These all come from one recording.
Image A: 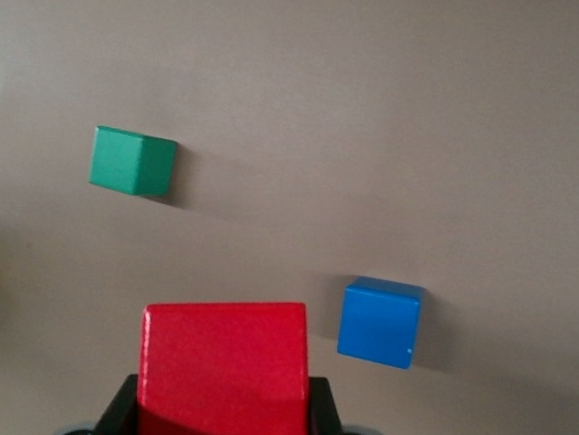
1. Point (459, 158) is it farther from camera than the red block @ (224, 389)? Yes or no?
yes
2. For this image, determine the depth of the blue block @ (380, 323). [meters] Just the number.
0.316
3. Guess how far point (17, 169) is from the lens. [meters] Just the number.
0.482
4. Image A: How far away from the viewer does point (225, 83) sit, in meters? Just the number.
0.401
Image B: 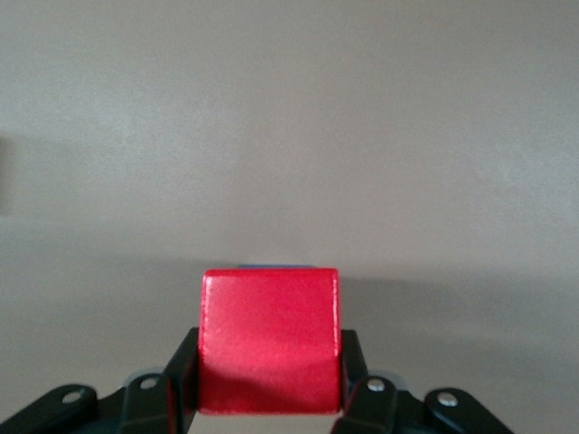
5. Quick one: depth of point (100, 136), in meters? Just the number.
0.258
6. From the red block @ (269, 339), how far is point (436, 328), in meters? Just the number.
0.155
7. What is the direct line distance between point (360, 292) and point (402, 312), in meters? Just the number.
0.030
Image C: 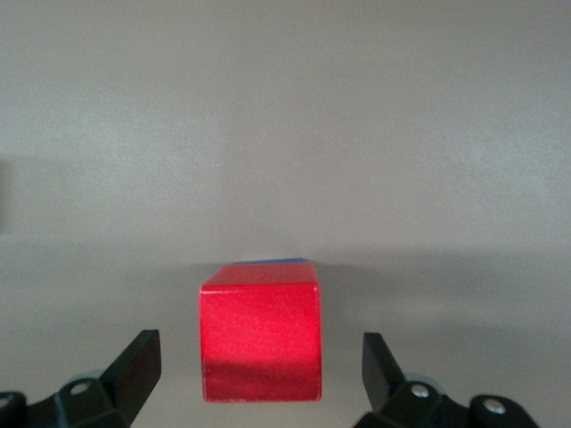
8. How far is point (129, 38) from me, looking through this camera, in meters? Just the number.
0.232
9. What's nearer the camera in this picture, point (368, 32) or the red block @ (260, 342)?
red block @ (260, 342)
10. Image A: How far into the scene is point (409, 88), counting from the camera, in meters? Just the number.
0.354
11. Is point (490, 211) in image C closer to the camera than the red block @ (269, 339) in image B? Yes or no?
no
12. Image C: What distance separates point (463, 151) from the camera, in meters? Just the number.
0.229
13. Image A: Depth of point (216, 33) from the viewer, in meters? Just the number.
0.402
